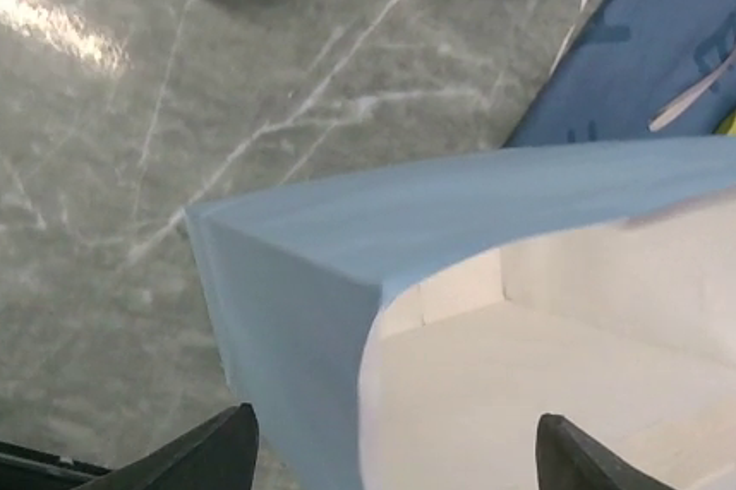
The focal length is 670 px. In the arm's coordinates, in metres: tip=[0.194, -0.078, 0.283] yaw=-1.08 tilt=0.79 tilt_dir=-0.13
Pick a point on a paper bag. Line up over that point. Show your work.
Paper bag: pixel (407, 312)
Going straight down, the gripper lands at: (355, 395)
Offset right in the picture ≈ 0.153 m
Offset up in the picture ≈ -0.043 m (as if seen from straight overhead; perspective puts the point's pixel above the landing spot)
Picture right, in the arm's axes = (cos(yaw), sin(yaw)) = (cos(-1.08), sin(-1.08)) = (0.471, -0.882)
Picture up, in the arm's axes = (-sin(yaw), cos(yaw)) = (0.882, 0.471)
Move = offset right × picture right + offset up × picture up = 0.153 × (0.471, -0.882) + (-0.043) × (0.882, 0.471) = (0.034, -0.155) m
Goal = tip + move = (0.194, -0.078) + (0.034, -0.155) = (0.228, -0.233) m
Distance to move = √(0.034² + (-0.155)²) = 0.159 m
Already lined up (within 0.02 m)? 0.159 ≥ 0.02, so no
